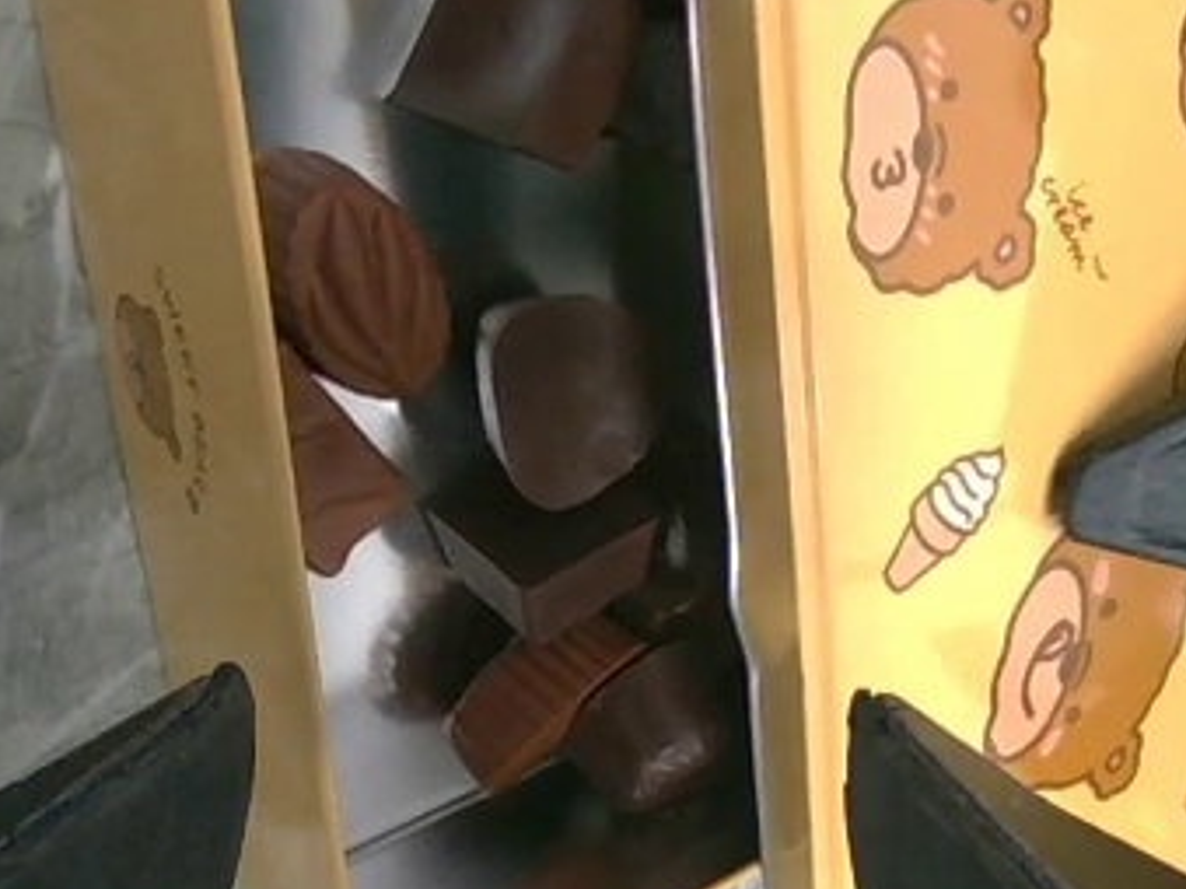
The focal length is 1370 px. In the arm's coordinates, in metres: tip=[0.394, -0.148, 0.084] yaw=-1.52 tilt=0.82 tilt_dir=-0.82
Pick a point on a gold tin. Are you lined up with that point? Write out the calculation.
Gold tin: pixel (1037, 71)
Spot straight below the gripper: (311, 561)
Gap right in the picture ≈ 0.084 m
Gap up in the picture ≈ 0.064 m
Picture right, in the arm's axes = (cos(yaw), sin(yaw)) = (cos(-1.52), sin(-1.52)) = (0.051, -0.999)
Picture up, in the arm's axes = (-sin(yaw), cos(yaw)) = (0.999, 0.051)
Move = gap right × picture right + gap up × picture up = 0.084 × (0.051, -0.999) + 0.064 × (0.999, 0.051) = (0.068, -0.081) m
Target = tip + move = (0.394, -0.148) + (0.068, -0.081) = (0.462, -0.229) m
Length of the move = √(0.068² + (-0.081)²) = 0.106 m
Lined up (within 0.02 m)? 0.106 ≥ 0.02, so no
